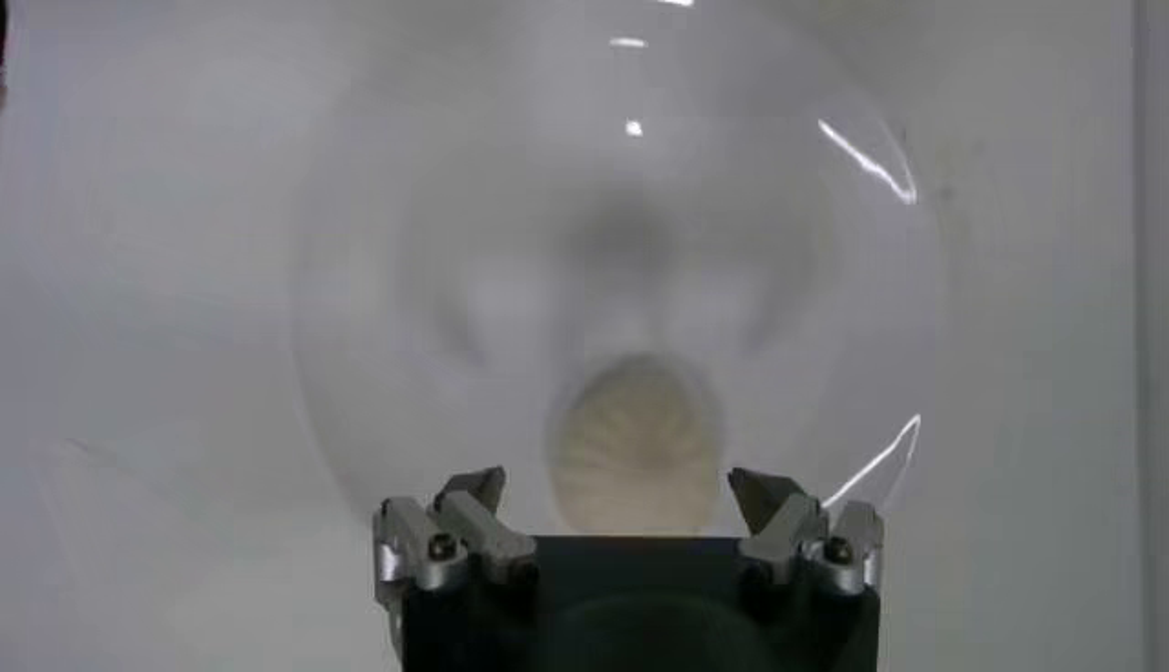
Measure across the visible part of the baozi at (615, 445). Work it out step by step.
Actual span ≈ 9.0 cm
Edges: (547, 445), (722, 445)
Apparent span = 722 - 547 = 175 px
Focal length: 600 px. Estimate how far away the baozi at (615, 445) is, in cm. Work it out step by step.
Distance = focal length · actual span / apparent span = 600 · 9.0 / 175 = 30.9 cm
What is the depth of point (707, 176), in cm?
31.1
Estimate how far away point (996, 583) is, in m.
0.327
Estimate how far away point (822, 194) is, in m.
0.314
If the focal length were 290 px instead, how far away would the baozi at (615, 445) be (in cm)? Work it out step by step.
Distance = focal length · actual span / apparent span = 290 · 9.0 / 175 = 14.9 cm
